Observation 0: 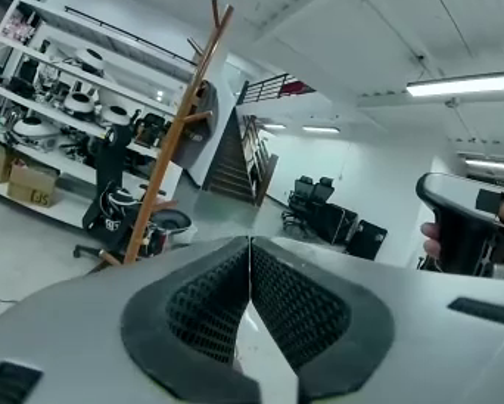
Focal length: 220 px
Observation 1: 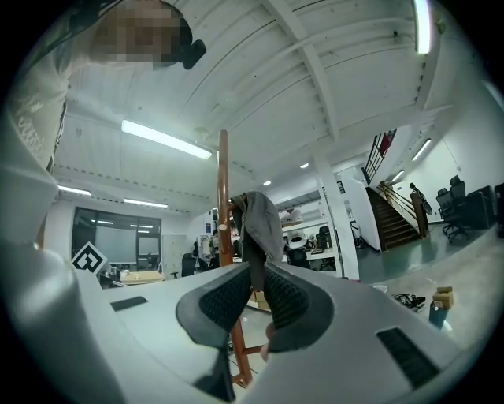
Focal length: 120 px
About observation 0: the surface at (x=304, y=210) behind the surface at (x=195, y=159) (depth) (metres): 3.93
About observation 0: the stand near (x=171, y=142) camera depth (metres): 0.61
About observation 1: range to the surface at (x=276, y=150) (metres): 2.22
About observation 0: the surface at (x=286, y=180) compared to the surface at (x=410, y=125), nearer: surface at (x=410, y=125)
